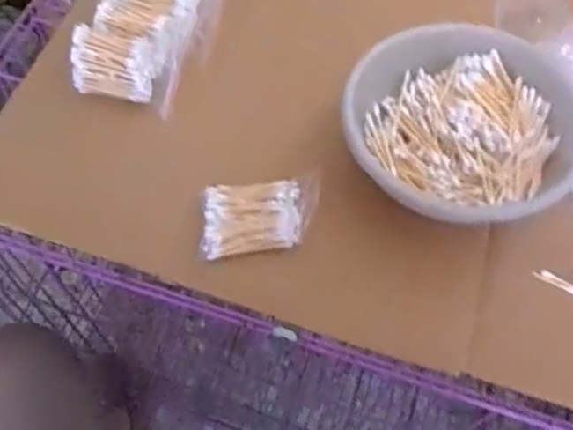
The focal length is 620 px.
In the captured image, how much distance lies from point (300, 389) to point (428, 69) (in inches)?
24.43

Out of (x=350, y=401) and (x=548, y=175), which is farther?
(x=350, y=401)

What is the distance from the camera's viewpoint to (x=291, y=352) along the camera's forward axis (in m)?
1.041

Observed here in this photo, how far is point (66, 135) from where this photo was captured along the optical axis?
0.620 m

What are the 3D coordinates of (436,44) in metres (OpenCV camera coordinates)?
(0.132, -0.150, 0.556)

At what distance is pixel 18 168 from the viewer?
0.598 m

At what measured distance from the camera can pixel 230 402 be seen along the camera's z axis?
3.341 feet

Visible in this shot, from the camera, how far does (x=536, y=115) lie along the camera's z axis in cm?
53.3

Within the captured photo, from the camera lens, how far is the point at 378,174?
0.509 m

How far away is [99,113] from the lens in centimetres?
63.2

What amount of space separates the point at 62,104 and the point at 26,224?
12.7 centimetres

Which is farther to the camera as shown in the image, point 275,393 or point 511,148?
point 275,393

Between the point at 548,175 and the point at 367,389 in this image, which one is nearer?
the point at 548,175

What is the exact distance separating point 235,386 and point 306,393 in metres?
0.118

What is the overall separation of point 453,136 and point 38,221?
16.29 inches

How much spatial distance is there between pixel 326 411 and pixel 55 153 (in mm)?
617

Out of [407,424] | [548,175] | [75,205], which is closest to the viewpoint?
[548,175]

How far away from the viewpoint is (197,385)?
1025 millimetres

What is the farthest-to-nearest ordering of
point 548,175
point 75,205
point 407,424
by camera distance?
point 407,424 → point 75,205 → point 548,175

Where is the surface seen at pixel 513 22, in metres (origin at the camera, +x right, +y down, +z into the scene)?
(0.237, -0.201, 0.663)

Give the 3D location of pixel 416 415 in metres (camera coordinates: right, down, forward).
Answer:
(0.206, 0.318, 1.000)

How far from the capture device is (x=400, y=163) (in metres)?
0.535

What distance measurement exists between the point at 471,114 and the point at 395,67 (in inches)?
3.23
